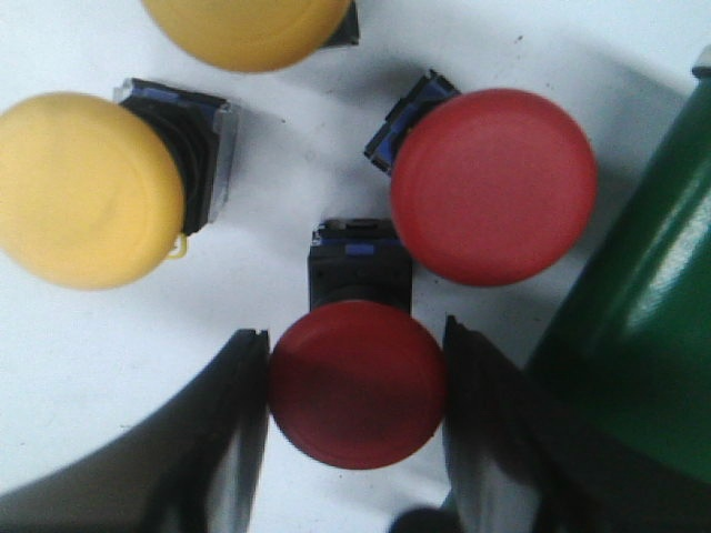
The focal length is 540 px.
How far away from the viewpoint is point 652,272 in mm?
114

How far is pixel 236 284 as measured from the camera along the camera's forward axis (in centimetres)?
18.7

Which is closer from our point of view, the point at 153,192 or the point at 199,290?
the point at 153,192

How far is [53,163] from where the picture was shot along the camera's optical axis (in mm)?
100

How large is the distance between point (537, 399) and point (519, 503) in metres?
0.018

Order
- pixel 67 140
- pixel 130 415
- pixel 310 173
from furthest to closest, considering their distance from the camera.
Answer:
pixel 130 415 > pixel 310 173 > pixel 67 140

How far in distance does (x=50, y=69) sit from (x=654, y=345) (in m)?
0.180

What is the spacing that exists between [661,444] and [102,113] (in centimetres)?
13.5

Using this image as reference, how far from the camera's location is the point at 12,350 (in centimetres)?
19.4

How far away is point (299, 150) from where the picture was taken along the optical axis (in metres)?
0.174

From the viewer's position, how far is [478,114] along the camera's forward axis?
0.097 m

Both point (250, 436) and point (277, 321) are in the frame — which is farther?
point (277, 321)

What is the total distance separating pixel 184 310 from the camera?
0.190 meters

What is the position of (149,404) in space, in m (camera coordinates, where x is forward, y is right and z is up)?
(0.201, -0.076, -0.060)

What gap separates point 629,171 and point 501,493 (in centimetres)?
12.6

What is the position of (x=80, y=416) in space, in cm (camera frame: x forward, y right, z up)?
(20.2, -10.2, -6.4)

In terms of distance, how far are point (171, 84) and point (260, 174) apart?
38 mm

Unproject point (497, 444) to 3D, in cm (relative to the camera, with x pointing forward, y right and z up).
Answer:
(9.0, 2.3, -3.3)

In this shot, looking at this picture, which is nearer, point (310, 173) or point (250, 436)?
point (250, 436)

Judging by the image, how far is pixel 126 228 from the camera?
0.338 ft

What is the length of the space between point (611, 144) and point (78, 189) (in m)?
0.152

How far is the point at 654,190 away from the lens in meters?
0.115

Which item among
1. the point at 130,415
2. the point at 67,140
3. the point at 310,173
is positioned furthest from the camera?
the point at 130,415
